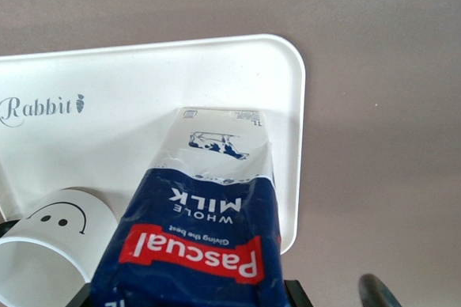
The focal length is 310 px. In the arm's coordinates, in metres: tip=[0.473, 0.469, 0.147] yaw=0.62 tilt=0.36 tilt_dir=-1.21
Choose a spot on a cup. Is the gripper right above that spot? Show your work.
Cup: pixel (38, 256)
Going straight down, the gripper lands at: (214, 168)
Error right in the image ≈ -0.169 m
Error up in the image ≈ -0.077 m
Image right, in the arm's axes = (cos(yaw), sin(yaw)) = (cos(0.62), sin(0.62)) = (0.814, 0.581)
Image up, in the arm's axes = (-sin(yaw), cos(yaw)) = (-0.581, 0.814)
Move = error right * image right + error up * image up = -0.169 * (0.814, 0.581) + (-0.077) * (-0.581, 0.814) = (-0.093, -0.161) m
New position = tip + move = (0.473, 0.469) + (-0.093, -0.161) = (0.380, 0.308) m
Distance to move = sqrt((-0.093)^2 + (-0.161)^2) = 0.186 m
Lined up (within 0.02 m)? 0.186 >= 0.02, so no
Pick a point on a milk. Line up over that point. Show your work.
Milk: pixel (203, 244)
Going straight down, the gripper lands at: (214, 168)
Error right in the image ≈ 0.009 m, ignoring height (the point only appears left of the landing spot because of the viewpoint)
Error up in the image ≈ 0.045 m, ignoring height (the point only appears below the landing spot because of the viewpoint)
Image right, in the arm's axes = (cos(yaw), sin(yaw)) = (cos(0.62), sin(0.62)) = (0.814, 0.581)
Image up, in the arm's axes = (-sin(yaw), cos(yaw)) = (-0.581, 0.814)
Move = error right * image right + error up * image up = 0.009 * (0.814, 0.581) + 0.045 * (-0.581, 0.814) = (-0.019, 0.042) m
New position = tip + move = (0.473, 0.469) + (-0.019, 0.042) = (0.454, 0.511) m
Distance to move = sqrt((-0.019)^2 + 0.042^2) = 0.046 m
Lined up before the move (within 0.02 m)? 0.046 >= 0.02, so no
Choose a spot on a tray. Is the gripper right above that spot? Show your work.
Tray: pixel (116, 86)
Going straight down, the gripper lands at: (214, 168)
Error right in the image ≈ -0.084 m
Error up in the image ≈ 0.077 m
Image right, in the arm's axes = (cos(yaw), sin(yaw)) = (cos(0.62), sin(0.62)) = (0.814, 0.581)
Image up, in the arm's axes = (-sin(yaw), cos(yaw)) = (-0.581, 0.814)
Move = error right * image right + error up * image up = -0.084 * (0.814, 0.581) + 0.077 * (-0.581, 0.814) = (-0.113, 0.014) m
New position = tip + move = (0.473, 0.469) + (-0.113, 0.014) = (0.360, 0.483) m
Distance to move = sqrt((-0.113)^2 + 0.014^2) = 0.114 m
Lined up (within 0.02 m)? 0.114 >= 0.02, so no
